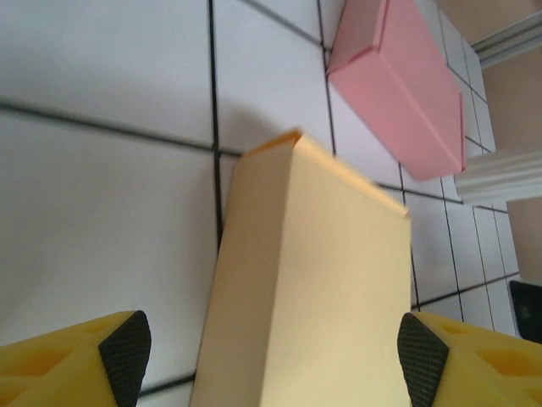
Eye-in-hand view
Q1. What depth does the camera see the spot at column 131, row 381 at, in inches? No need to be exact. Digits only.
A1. 3

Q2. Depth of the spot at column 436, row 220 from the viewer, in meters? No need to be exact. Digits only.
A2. 0.34

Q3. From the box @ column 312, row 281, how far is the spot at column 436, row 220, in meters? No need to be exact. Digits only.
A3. 0.26

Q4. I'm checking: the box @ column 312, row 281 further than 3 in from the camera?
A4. yes

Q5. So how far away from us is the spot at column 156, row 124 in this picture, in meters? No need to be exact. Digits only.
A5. 0.15

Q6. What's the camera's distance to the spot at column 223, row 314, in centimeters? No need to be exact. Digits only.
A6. 14

